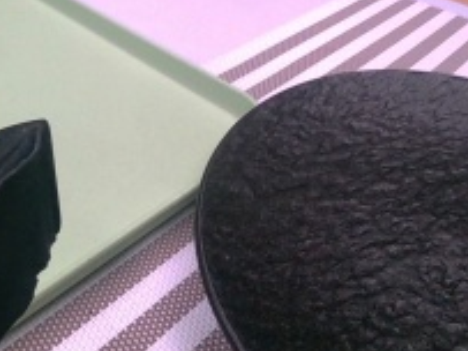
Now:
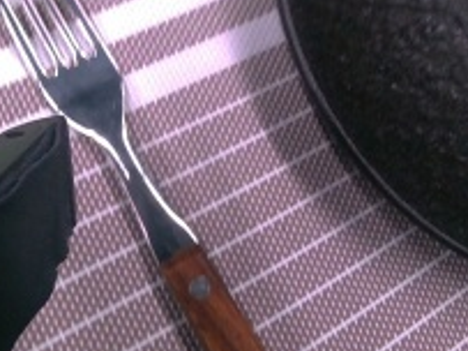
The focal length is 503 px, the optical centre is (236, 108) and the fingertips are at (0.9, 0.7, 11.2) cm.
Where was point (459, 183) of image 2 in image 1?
out of view
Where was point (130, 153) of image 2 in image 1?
out of view
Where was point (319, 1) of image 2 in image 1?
[270, 325]
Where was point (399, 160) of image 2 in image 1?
out of view
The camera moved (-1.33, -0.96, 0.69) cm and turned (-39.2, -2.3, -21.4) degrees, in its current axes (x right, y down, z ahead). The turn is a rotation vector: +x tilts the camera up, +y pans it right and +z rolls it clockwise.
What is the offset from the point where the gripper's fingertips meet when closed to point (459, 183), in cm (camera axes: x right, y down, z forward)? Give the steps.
In image 1: out of view, so can't triangulate
Depth ~ 15.5 cm
Right of the camera = (x - centre x) * depth / focal length = (459 - 236) * 15.5 / 503 = 6.9 cm
Down from the camera = (y - centre y) * depth / focal length = (183 - 108) * 15.5 / 503 = 2.3 cm
Offset = (right, down, depth) - fingertips = (6.9, 2.3, 15.5) - (0.9, 0.7, 11.2) = (6.0, 1.6, 4.3) cm
If I closed now, would that point be between the fingertips? no
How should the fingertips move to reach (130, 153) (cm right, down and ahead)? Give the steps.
In image 1: out of view, so can't triangulate
Depth ~ 15.2 cm
Right of the camera = (x - centre x) * depth / focal length = (130 - 236) * 15.2 / 503 = -3.2 cm
Down from the camera = (y - centre y) * depth / focal length = (153 - 108) * 15.2 / 503 = 1.4 cm
Offset = (right, down, depth) - fingertips = (-3.2, 1.4, 15.2) - (0.9, 0.7, 11.2) = (-4.1, 0.7, 4.0) cm
If I closed now, would that point be between the fingertips? no
